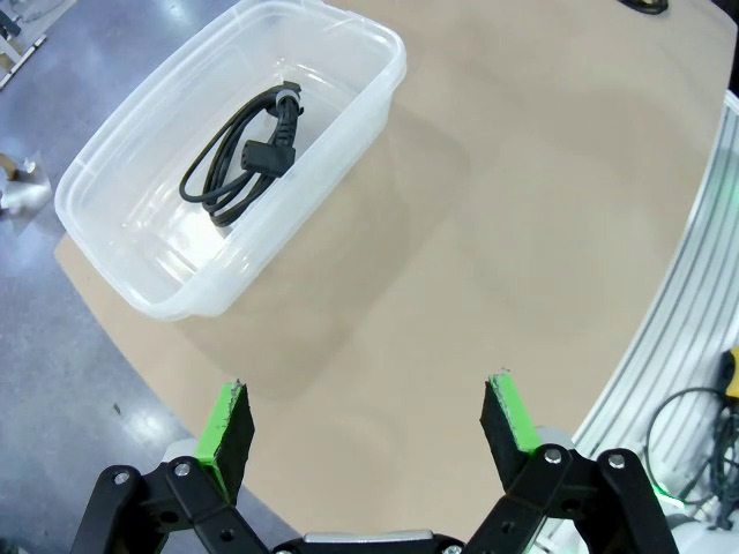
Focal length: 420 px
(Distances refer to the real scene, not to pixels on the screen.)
Query: Find the distance between point [35, 347] and point [141, 342].
Result: Approximately 4.8 feet.
Query: depth of point [29, 319]
Result: It's roughly 4.4 feet from the lens.
Query: What depth would a depth sensor at the camera report for point [141, 342]?
Result: 1.3 feet.
Query: Camera distance of point [122, 21]?
Result: 5.8 feet.
Query: in the picture how much farther away point [131, 389] is than point [642, 306]
Result: By about 2.9 feet.
Query: From where the camera sits, does point [520, 118] lie nearer than point [35, 347]? True or false?
Result: True
